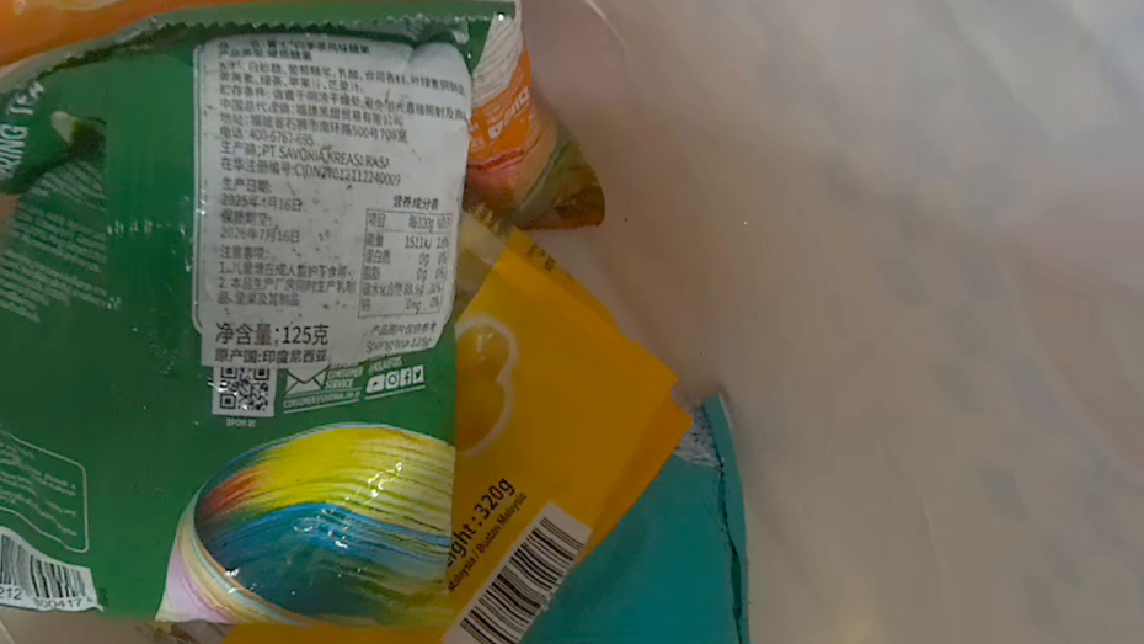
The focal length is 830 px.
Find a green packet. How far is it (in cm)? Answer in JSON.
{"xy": [185, 410], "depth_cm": 16.1}
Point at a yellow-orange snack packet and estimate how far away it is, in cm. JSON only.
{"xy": [570, 415], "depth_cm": 21.4}
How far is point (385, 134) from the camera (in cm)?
16.0
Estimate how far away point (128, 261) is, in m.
0.151
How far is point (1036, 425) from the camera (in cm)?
15.6
